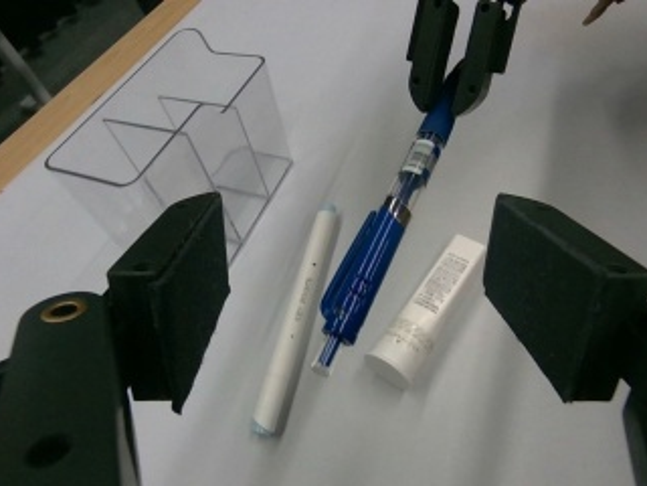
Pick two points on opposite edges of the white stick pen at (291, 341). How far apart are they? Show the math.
Real span ≈ 14.5 cm
Edge pixels: (265, 436), (331, 204)
Span in pixels = √((331 − 265)² + (436 − 204)²) = 241 px
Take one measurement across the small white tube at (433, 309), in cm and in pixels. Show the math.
Real span ≈ 8.9 cm
Edge pixels: (385, 376), (480, 245)
Span in pixels = √((480 − 385)² + (376 − 245)²) = 162 px
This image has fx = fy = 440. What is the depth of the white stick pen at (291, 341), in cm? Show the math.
Depth = focal length × real span ÷ span in pixels = 440 × 14.5 ÷ 241 = 26.5 cm
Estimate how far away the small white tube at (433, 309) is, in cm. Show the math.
Depth = focal length × real span ÷ span in pixels = 440 × 8.9 ÷ 162 = 24.2 cm
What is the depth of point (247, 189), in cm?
28.8
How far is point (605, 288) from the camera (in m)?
0.071
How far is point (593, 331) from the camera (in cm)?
7.5
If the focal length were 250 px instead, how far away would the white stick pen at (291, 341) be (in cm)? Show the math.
Depth = focal length × real span ÷ span in pixels = 250 × 14.5 ÷ 241 = 15.0 cm
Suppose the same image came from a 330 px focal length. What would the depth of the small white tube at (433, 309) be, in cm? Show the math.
Depth = focal length × real span ÷ span in pixels = 330 × 8.9 ÷ 162 = 18.1 cm
